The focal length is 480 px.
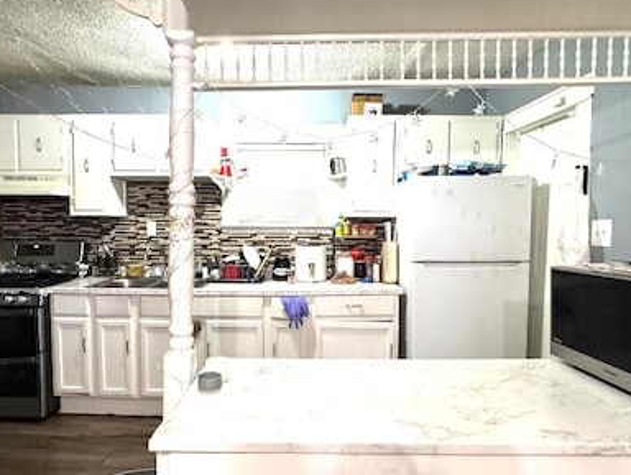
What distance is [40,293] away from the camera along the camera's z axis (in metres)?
2.97

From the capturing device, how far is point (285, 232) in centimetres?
353

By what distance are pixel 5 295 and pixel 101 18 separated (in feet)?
5.91

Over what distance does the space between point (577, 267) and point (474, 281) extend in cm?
133

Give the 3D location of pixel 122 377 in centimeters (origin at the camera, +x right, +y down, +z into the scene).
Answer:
(-127, 92, 304)

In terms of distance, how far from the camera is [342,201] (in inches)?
133

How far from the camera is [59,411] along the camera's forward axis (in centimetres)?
313

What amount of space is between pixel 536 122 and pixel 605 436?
227 centimetres

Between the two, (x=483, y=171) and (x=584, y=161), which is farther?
(x=483, y=171)

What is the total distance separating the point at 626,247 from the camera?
2.09 m

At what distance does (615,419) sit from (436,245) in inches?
66.9

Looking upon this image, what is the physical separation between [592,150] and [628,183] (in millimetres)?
323

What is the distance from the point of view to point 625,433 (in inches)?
39.9

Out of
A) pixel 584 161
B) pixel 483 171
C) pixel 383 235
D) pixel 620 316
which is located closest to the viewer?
pixel 620 316

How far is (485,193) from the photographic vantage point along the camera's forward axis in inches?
107

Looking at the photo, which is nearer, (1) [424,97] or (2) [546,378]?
(2) [546,378]

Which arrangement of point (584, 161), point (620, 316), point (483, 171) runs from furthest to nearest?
point (483, 171) → point (584, 161) → point (620, 316)

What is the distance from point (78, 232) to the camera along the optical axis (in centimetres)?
356

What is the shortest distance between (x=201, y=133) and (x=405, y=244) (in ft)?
5.11

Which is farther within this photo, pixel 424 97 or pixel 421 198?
pixel 424 97

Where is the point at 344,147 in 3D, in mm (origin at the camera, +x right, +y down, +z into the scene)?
(190, -608, 3262)

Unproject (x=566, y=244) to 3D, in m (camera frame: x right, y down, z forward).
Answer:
(1.30, 0.04, 2.53)

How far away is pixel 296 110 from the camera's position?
349 cm
